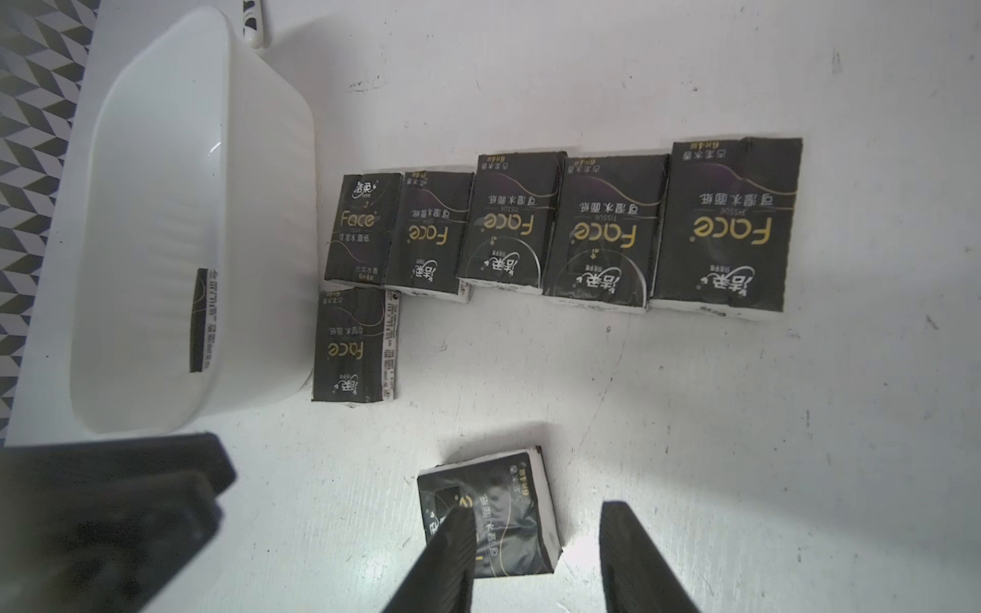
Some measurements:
lateral delta fingertips to the white storage box at 159,213
Report lengths in mm.
Left: 295 mm
Is the gap between the fingertips and the dark lettered strip at 200,320 smaller than 570 mm? Answer yes or no.
Yes
What's the forward offset of the white storage box at 159,213 from the fingertips along the tool axis? Report lengths in mm.
Around 226 mm
